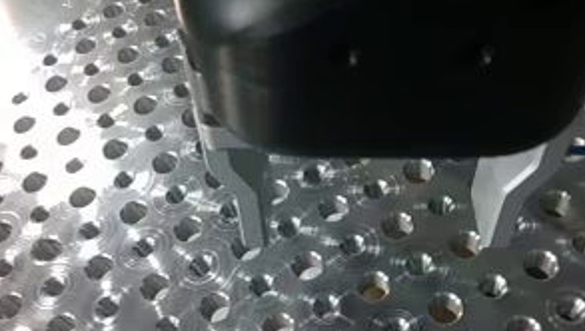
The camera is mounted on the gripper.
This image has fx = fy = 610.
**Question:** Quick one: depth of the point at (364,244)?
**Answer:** 17.2 cm

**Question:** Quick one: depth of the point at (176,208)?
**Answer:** 19.2 cm

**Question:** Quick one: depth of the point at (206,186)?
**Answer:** 19.5 cm

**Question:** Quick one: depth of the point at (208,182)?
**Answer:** 19.7 cm

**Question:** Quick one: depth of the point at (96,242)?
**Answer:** 19.1 cm

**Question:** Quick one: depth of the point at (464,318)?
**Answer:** 15.4 cm

